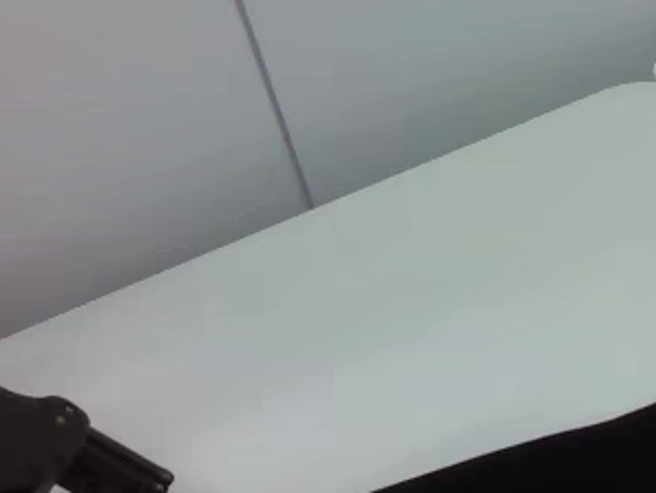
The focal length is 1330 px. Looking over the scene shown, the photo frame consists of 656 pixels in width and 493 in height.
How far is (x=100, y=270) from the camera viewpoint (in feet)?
2.625

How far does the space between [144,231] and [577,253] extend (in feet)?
0.934

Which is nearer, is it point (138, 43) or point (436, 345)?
point (436, 345)

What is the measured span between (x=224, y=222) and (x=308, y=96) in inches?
3.56

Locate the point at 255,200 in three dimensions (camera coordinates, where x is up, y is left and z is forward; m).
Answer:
(0.028, 0.043, 0.809)

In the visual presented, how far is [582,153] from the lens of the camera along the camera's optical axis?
72.0 cm

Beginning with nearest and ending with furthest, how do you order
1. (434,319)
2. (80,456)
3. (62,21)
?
(80,456) → (434,319) → (62,21)

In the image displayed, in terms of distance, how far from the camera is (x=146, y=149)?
78.0cm

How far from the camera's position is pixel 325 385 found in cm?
58.9

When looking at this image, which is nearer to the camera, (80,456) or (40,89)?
(80,456)

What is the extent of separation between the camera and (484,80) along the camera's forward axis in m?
0.818

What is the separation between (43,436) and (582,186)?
12.71 inches

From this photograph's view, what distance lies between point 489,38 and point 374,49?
0.241ft

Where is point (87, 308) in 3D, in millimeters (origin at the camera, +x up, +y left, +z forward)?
(-33, 127, 740)

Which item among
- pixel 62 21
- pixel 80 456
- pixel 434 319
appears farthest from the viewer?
pixel 62 21

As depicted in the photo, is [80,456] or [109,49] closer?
[80,456]

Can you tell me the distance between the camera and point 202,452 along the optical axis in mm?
573

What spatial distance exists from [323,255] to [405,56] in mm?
157

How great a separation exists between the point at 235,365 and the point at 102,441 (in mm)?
129

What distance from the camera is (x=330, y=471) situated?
1.735ft

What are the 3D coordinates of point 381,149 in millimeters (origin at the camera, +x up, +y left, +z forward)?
(59, -32, 817)

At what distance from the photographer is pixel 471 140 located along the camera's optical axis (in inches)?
32.60

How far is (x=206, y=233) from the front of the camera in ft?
2.652
